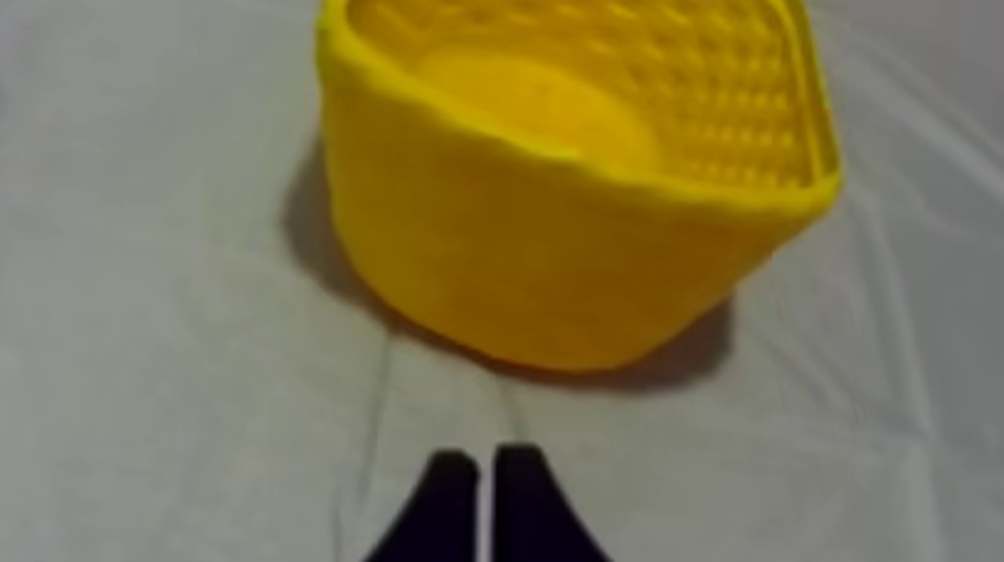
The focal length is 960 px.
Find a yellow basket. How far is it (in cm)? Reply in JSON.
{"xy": [672, 107], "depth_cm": 45.8}
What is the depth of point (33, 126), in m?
0.354
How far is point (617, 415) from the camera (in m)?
0.345
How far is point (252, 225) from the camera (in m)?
0.354
